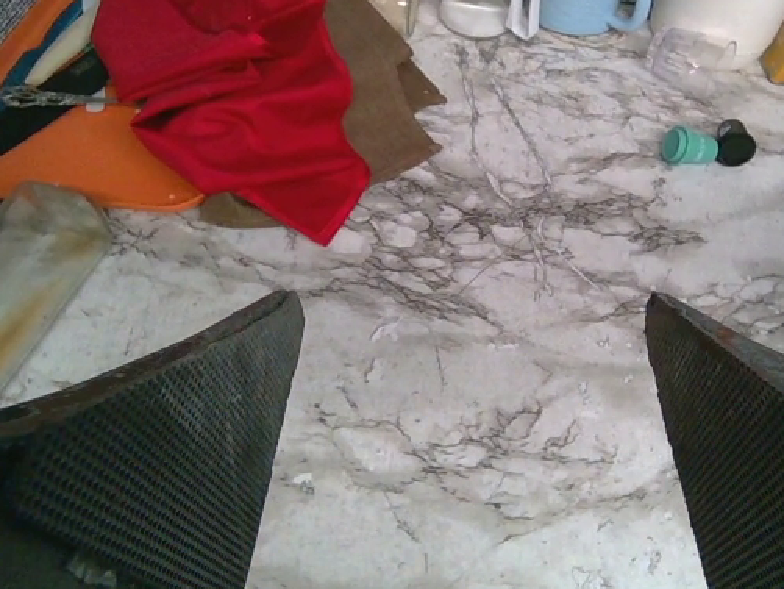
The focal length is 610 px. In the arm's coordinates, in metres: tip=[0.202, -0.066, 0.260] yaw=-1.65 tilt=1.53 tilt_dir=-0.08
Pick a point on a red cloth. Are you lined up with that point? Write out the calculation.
Red cloth: at (239, 72)
Where the gripper would land if lowered straight down: (410, 529)
Gap right in the image ≈ -0.161 m
Gap up in the image ≈ 0.318 m
Image right, in the arm's axes = (cos(yaw), sin(yaw)) = (cos(-1.65), sin(-1.65)) = (-0.079, -0.997)
Image up, in the arm's axes = (-sin(yaw), cos(yaw)) = (0.997, -0.079)
Move = gap right × image right + gap up × image up = -0.161 × (-0.079, -0.997) + 0.318 × (0.997, -0.079) = (0.330, 0.135) m
Goal = tip + move = (0.202, -0.066) + (0.330, 0.135) = (0.532, 0.069) m
Distance to move = √(0.330² + 0.135²) = 0.357 m
Lined up (within 0.02 m)? 0.357 ≥ 0.02, so no
